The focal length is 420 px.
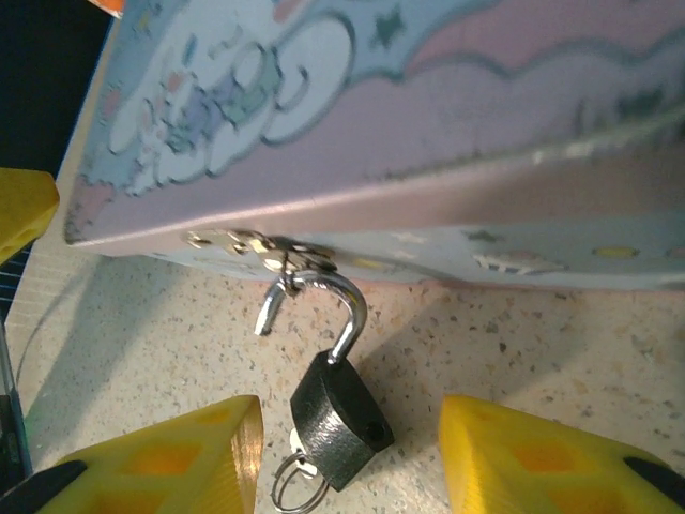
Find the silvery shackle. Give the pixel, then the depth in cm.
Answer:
(352, 310), 10.7 cm

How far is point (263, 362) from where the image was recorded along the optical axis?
16.9 cm

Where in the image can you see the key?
(301,463)

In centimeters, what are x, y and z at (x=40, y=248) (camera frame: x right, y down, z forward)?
(-37.5, -1.5, 51.2)

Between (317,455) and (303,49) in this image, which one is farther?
(317,455)

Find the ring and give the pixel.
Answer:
[287,489]

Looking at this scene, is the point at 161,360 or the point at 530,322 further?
the point at 161,360

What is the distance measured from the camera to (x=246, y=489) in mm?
82

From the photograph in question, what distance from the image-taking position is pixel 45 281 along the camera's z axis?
45.2cm

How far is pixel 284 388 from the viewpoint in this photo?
0.16 metres

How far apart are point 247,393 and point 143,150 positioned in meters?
0.11

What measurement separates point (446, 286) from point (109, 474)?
90 millimetres

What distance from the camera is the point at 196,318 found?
213 millimetres

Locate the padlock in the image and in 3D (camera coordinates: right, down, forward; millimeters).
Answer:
(340, 413), at (-1, 41, 112)

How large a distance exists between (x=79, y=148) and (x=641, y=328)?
57.0cm

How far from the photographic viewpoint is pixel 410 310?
12.8 cm

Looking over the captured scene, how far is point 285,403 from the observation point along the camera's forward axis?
155 mm

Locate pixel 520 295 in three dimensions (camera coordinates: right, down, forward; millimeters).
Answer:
(45, 9, 107)

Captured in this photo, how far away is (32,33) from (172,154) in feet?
2.09

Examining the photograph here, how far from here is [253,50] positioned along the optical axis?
0.08 m

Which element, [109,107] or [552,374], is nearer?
[552,374]
